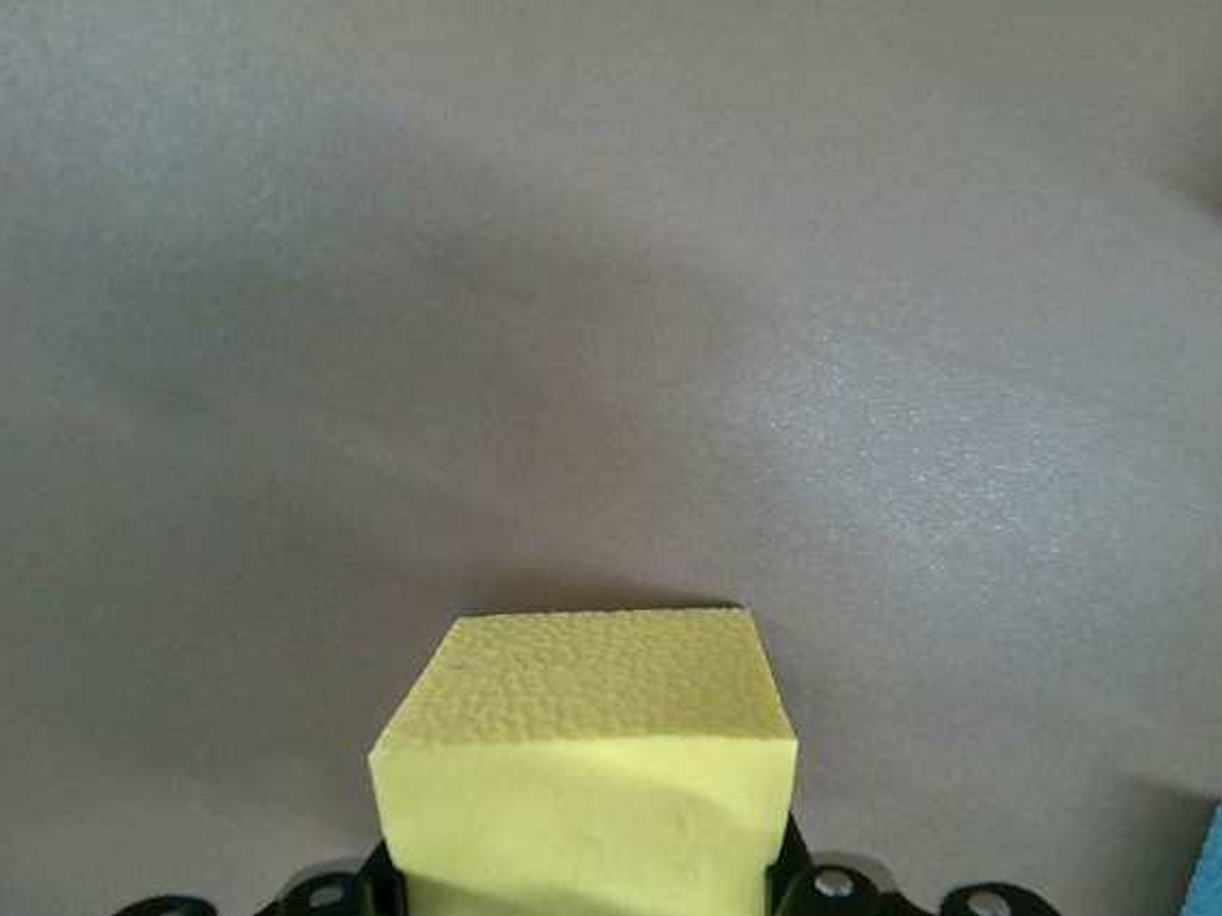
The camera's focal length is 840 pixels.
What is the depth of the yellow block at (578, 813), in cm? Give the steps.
True span: about 5.7 cm
Edge pixels: (380, 813), (785, 813)
Apparent span = 785 - 380 = 405 px
Distance from the camera = focal length * true span / apparent span = 840 * 5.7 / 405 = 11.8 cm
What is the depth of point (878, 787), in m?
0.182
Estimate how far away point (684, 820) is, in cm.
11.9
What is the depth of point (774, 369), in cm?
16.7
